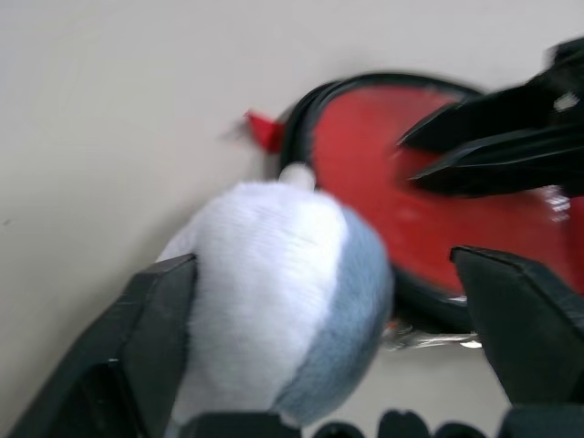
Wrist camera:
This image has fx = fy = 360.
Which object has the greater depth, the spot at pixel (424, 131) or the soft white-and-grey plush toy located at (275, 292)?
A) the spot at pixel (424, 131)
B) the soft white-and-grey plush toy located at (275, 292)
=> A)
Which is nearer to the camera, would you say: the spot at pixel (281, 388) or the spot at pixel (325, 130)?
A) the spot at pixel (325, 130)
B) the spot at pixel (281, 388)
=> B)
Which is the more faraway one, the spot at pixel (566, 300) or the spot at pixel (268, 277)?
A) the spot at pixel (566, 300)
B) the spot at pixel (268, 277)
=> B)
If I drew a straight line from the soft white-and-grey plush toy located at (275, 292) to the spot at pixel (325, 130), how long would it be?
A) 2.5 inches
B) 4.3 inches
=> B)
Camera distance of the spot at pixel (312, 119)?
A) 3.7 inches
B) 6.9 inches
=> B)
